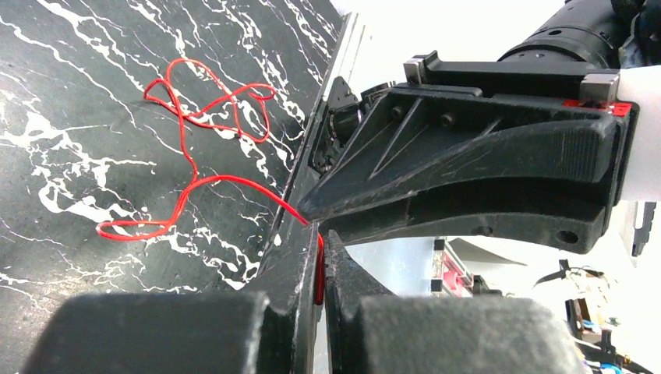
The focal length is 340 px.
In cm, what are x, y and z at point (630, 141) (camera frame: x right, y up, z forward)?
(11.6, 1.8, 12.6)

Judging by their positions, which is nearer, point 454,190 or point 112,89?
point 454,190

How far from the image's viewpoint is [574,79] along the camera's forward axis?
12.4 centimetres

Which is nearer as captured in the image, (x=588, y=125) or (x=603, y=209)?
(x=588, y=125)

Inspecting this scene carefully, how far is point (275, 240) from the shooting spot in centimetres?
42.0

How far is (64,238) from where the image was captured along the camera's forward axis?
9.75 inches

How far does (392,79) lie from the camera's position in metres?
0.804

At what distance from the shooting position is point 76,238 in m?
0.253

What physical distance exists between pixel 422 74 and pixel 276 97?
32.3cm

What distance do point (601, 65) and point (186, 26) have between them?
1.200 ft

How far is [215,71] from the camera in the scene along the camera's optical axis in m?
0.384

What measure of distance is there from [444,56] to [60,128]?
2.295 ft

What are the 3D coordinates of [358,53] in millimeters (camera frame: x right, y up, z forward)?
(68, 274, 673)

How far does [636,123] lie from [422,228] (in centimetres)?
9.1

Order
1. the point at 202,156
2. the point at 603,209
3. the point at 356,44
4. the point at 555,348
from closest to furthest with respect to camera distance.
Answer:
the point at 555,348, the point at 603,209, the point at 202,156, the point at 356,44

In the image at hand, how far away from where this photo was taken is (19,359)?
8.62 inches

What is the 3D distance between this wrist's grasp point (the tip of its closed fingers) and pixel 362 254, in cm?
43.9

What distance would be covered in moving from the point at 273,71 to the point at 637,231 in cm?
62.0

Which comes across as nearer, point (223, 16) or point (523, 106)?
point (523, 106)

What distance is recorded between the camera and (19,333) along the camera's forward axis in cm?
22.1

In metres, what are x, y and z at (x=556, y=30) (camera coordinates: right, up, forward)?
(0.120, 0.082, 0.172)

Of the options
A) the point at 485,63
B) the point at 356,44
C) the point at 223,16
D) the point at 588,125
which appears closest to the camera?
the point at 588,125

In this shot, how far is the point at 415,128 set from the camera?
0.158m

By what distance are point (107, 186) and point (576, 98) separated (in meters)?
0.315

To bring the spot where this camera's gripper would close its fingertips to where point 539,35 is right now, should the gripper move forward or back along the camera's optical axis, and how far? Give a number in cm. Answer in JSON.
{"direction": "forward", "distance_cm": 2.5}

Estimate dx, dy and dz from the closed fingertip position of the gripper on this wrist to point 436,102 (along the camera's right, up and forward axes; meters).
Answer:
(0.053, 0.057, 0.003)

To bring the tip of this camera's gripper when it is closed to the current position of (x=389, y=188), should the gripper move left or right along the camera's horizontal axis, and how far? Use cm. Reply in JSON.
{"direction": "right", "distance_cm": 3.0}
